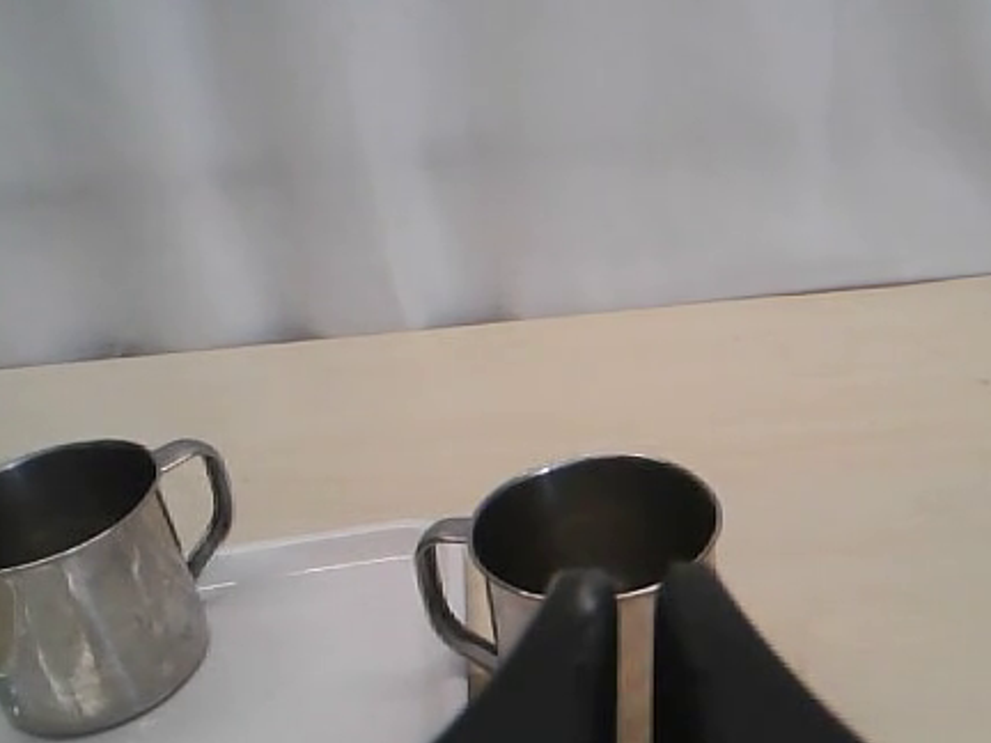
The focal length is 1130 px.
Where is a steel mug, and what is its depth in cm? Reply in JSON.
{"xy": [60, 567], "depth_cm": 39.6}
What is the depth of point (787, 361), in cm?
63.8
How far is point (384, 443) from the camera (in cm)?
59.5
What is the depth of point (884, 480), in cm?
52.2
